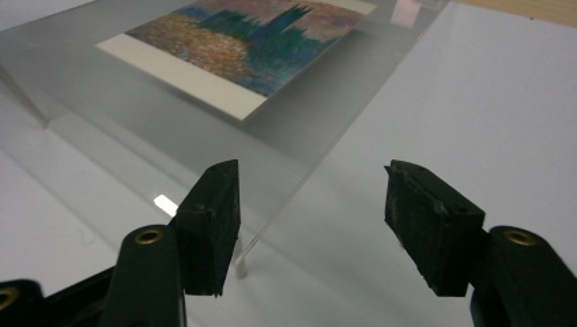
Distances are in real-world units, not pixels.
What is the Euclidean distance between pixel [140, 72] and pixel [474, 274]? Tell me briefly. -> approx 29.1 centimeters
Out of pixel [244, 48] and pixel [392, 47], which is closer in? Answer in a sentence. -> Pixel [244, 48] is in front.
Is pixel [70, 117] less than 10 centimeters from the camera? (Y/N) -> N.
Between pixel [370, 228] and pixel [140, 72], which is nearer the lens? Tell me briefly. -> Pixel [370, 228].
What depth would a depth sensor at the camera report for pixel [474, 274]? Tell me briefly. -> 6.9 centimeters or so.
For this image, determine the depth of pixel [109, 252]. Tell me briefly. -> 18.0 centimeters from the camera.
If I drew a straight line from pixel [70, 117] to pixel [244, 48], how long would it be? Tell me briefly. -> Approximately 16.5 centimeters.
